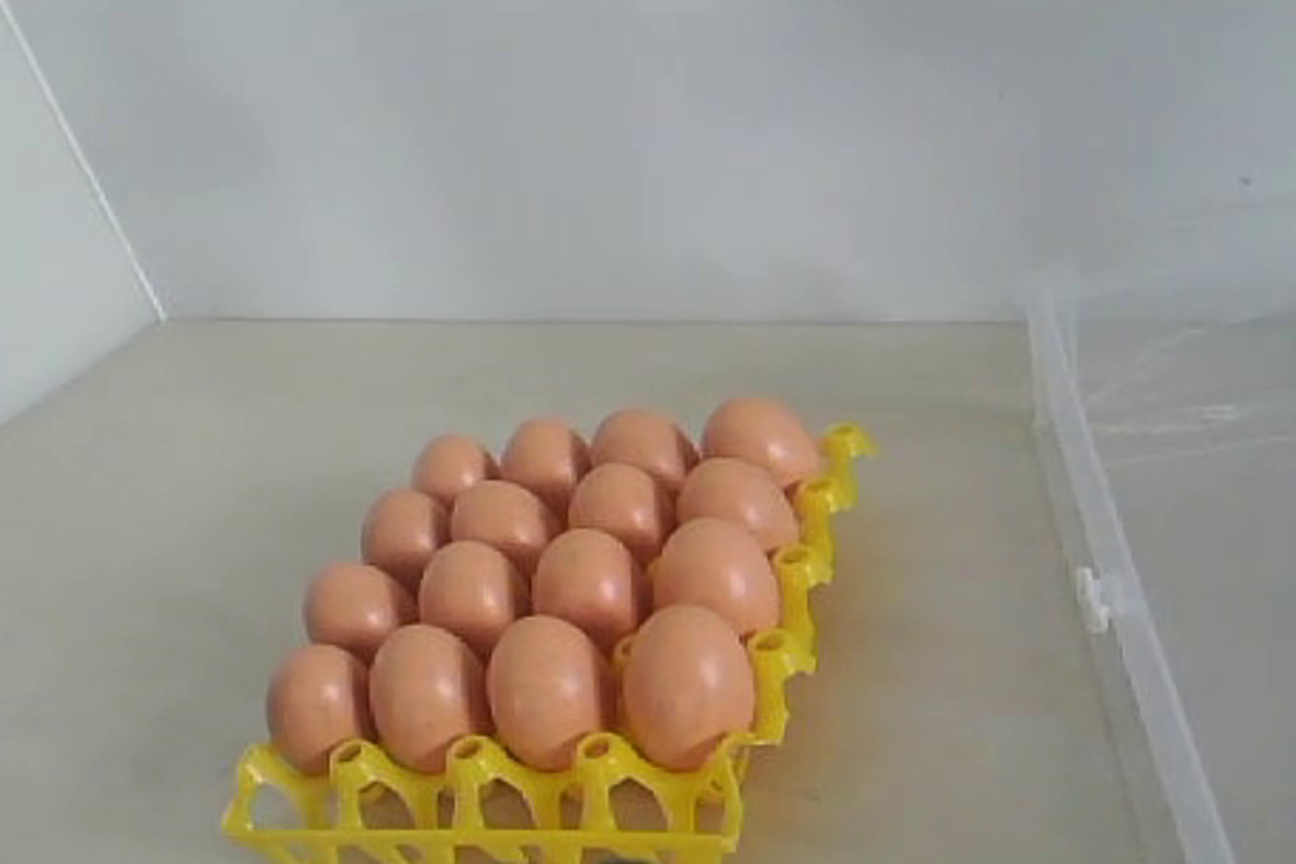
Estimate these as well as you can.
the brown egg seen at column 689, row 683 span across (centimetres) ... 4.3
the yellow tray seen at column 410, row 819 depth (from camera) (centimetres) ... 49.6
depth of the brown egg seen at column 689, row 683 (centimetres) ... 45.0
